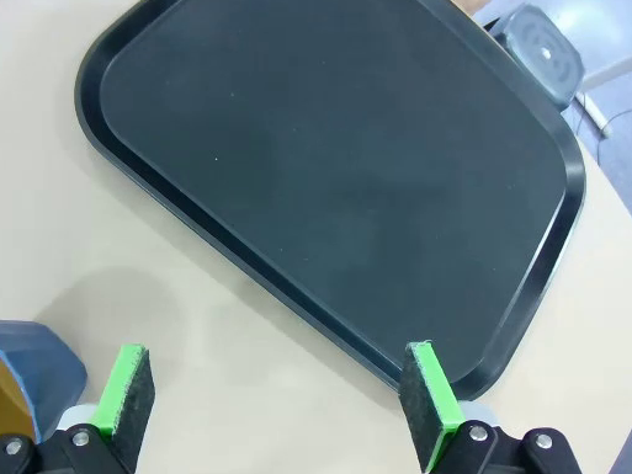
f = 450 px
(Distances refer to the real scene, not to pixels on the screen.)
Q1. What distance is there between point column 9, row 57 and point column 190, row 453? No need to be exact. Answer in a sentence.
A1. My estimate is 11 in.

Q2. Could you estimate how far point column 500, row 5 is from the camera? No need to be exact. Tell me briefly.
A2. Close to 59 in.

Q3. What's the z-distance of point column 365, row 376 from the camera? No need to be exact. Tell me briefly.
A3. Roughly 11 in from the viewpoint.

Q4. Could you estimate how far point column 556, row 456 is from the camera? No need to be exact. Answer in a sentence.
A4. Point column 556, row 456 sits about 3 in away.

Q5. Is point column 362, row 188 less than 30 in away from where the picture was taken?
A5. yes

